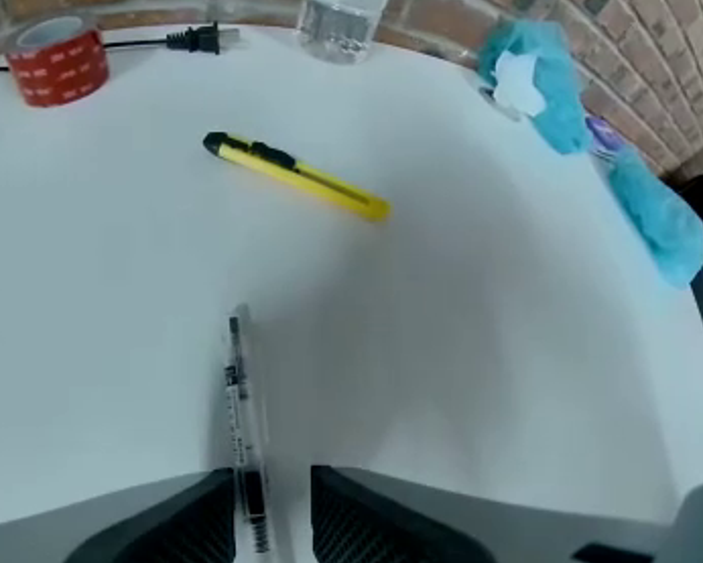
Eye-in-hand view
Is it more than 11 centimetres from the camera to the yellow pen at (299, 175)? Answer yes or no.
Yes
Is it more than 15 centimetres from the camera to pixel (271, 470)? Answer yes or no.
No
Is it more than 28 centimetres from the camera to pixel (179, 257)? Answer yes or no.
No
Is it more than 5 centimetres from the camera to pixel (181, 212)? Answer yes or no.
Yes
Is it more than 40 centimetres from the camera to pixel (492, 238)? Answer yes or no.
No
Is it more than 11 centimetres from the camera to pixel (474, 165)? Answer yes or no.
Yes
